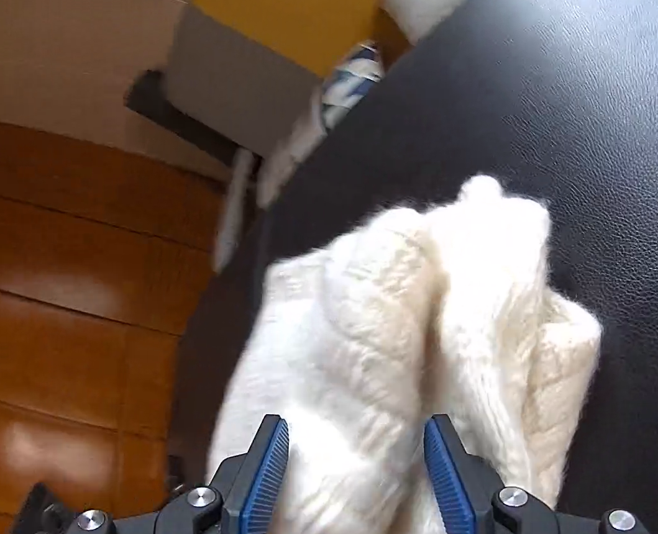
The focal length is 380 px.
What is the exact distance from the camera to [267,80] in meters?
0.988

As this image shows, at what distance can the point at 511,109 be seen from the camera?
0.221 m

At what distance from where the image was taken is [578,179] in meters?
0.163

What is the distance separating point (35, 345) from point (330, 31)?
1370mm

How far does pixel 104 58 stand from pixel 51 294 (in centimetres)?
91.5

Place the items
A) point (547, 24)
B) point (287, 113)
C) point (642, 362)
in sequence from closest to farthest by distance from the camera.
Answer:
point (642, 362), point (547, 24), point (287, 113)

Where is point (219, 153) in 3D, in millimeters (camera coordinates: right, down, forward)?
(-401, -423, 1325)

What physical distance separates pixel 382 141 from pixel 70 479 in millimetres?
1373

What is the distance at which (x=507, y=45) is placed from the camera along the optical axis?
238 millimetres

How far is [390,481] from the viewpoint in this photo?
0.102 m

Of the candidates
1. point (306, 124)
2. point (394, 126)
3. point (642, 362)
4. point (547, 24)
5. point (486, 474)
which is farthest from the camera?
point (306, 124)

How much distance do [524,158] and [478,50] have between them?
0.137 m

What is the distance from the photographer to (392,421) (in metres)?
0.108

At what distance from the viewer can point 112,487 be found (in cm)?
100.3

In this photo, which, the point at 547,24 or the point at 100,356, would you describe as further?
the point at 100,356

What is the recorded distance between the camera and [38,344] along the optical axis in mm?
1070

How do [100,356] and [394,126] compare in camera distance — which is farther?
[100,356]

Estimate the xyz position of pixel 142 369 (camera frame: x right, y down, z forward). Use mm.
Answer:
(-697, 358, 1260)

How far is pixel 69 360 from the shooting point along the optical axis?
111.5 cm

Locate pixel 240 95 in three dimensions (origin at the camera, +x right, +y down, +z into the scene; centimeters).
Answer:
(-26.8, -52.1, 105.2)

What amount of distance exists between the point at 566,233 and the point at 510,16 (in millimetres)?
213

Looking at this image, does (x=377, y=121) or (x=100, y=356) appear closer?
(x=377, y=121)

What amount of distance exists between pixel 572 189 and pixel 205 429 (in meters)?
0.766
